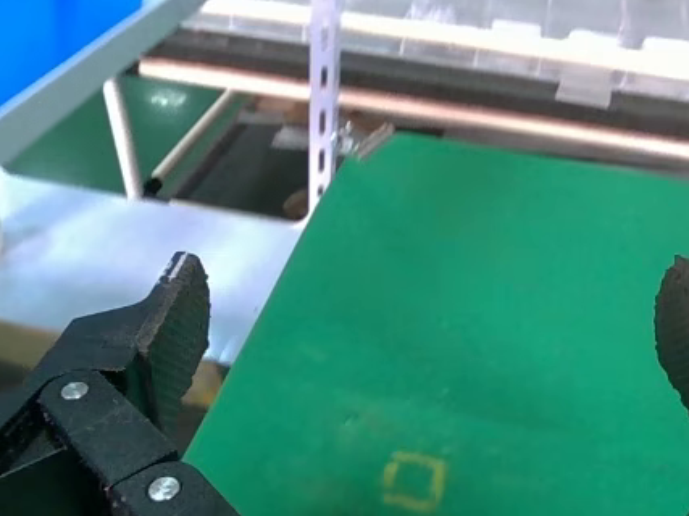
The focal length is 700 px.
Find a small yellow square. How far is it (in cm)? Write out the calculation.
Location: (409, 479)
Endpoints: (381, 474), (444, 489)
Span in pixels = √((444 - 381)² + (489 - 474)²) = 65 px
Actual span ≈ 4.4 cm
Depth = focal length × actual span / span in pixels = 700 × 4.4 / 65 = 47.4 cm
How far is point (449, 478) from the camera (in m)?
0.479
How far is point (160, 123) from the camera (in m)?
1.788
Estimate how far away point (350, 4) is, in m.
1.059
